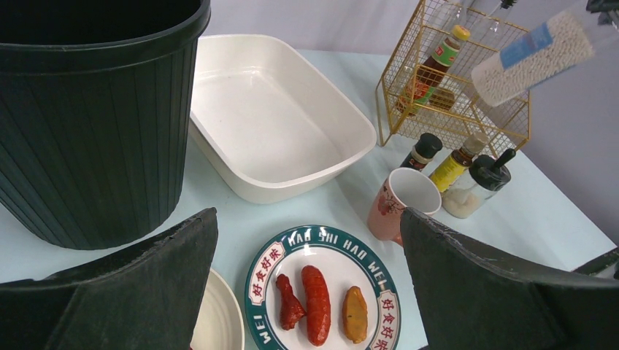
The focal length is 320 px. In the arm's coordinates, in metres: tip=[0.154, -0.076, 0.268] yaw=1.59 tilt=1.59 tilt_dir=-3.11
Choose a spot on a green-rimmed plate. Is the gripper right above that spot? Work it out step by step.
Green-rimmed plate: at (319, 246)
Spot straight below the gripper: (244, 348)
Offset right in the picture ≈ 0.086 m
Offset up in the picture ≈ 0.133 m
Picture right, in the arm's axes = (cos(yaw), sin(yaw)) = (cos(1.59), sin(1.59)) = (-0.019, 1.000)
Picture up, in the arm's axes = (-sin(yaw), cos(yaw)) = (-1.000, -0.019)
Move = offset right × picture right + offset up × picture up = 0.086 × (-0.019, 1.000) + 0.133 × (-1.000, -0.019) = (-0.135, 0.083) m
Goal = tip + move = (0.154, -0.076) + (-0.135, 0.083) = (0.019, 0.007) m
Length of the move = √((-0.135)² + 0.083²) = 0.158 m
Lined up (within 0.02 m)? 0.158 ≥ 0.02, so no
